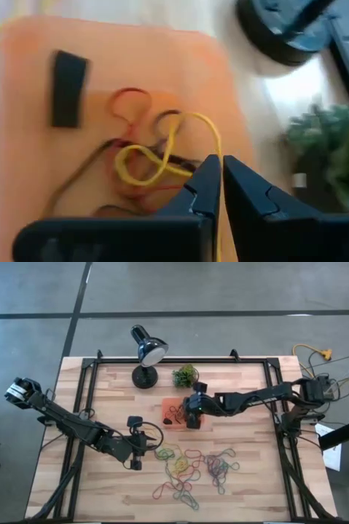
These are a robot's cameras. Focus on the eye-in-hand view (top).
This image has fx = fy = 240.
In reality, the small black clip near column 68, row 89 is 2 cm wide.
